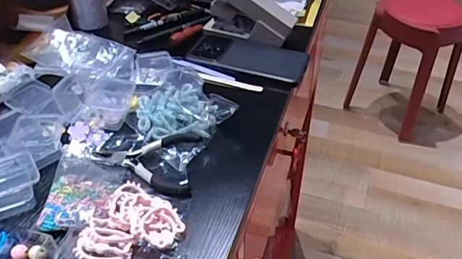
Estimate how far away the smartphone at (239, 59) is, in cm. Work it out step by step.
Edge pixels: (193, 45), (305, 70)
Actual span across the line of sight: about 15.7 cm
Span in pixels = sqrt((305 - 193)^2 + (70 - 45)^2) = 115 px
Focal length: about 420 px
Distance from the camera = focal length * actual span / span in pixels = 420 * 15.7 / 115 = 57.3 cm
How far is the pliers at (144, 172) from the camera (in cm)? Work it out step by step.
Edge pixels: (92, 160), (202, 138)
Actual span across the line of sight: about 11.4 cm
Span in pixels = sqrt((202 - 92)^2 + (160 - 138)^2) = 112 px
Distance from the camera = focal length * actual span / span in pixels = 420 * 11.4 / 112 = 42.8 cm
